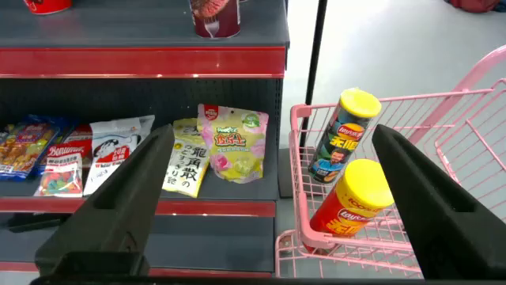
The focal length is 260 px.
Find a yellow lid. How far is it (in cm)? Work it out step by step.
Location: (360, 103)
Opposite edges: (342, 94), (378, 112)
Size in the image = sqrt((378 - 342)^2 + (112 - 94)^2) = 40 px
Real size ≈ 6.8 cm
Depth = focal length * real size / size in the image = 260 * 6.8 / 40 = 44.2 cm
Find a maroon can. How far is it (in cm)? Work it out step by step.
Location: (217, 18)
Opposite edges: (194, 19), (239, 19)
Size in the image = 239 - 194 = 45 px
Real size ≈ 5.9 cm
Depth = focal length * real size / size in the image = 260 * 5.9 / 45 = 34.1 cm
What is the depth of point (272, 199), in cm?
66.2
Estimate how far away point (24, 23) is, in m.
0.412
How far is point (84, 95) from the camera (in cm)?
80.4
